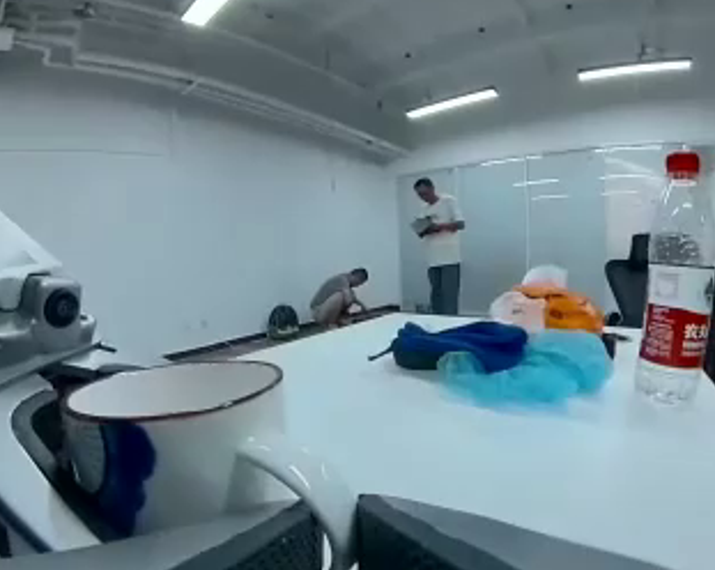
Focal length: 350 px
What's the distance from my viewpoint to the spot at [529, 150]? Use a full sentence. From the viewpoint of this photo, the spot at [529, 150] is 462 cm away.
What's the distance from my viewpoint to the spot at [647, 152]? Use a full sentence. From the viewpoint of this photo, the spot at [647, 152] is 366 cm away.
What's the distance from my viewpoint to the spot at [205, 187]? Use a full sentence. From the viewpoint of this photo, the spot at [205, 187] is 373 cm away.
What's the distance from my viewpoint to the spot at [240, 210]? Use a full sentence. From the viewpoint of this photo, the spot at [240, 210] is 406 cm away.
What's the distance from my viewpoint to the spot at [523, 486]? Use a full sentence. From the viewpoint of this photo, the spot at [523, 486] is 18 cm away.
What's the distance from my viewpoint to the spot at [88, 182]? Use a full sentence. From the viewpoint of this photo, the spot at [88, 182] is 282 cm away.
